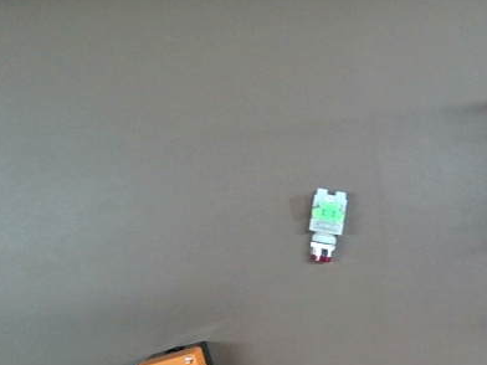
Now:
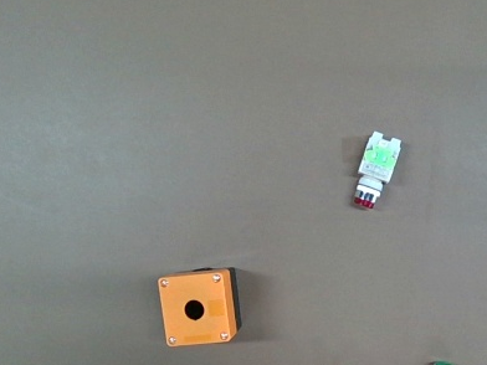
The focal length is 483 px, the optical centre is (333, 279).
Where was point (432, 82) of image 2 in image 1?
[366, 131]
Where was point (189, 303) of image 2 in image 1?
out of view
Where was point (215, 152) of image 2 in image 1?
[166, 232]
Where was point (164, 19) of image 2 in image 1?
[93, 112]
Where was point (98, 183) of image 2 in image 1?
[54, 282]
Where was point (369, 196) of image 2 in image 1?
[324, 252]
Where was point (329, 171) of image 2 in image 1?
[282, 232]
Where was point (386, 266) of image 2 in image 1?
[354, 313]
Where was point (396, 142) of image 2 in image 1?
[341, 195]
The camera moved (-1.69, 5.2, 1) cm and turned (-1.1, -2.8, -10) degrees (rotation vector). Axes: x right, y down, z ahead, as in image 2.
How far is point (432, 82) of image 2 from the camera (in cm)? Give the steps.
Same point in image 1: (366, 131)
Lens distortion: small
Corrected for the turn = (366, 131) rotated by (1.1, 2.8, 10) degrees = (416, 130)
Parallax in y = 130 - 82 = 48 px
Pixels from centre = 130 - 279 = -149 px
Depth = (focal length * move down - pixels from centre * move ahead) / parallax = (483 * 5.2 - (-149) * 1) / 48 = (2511.6 - (-149)) / 48 = 2660.6 / 48 = 55.4 cm
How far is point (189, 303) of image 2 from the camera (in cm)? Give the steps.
Same point in image 1: out of view, so can't triangulate
Depth ~ 52.2 cm
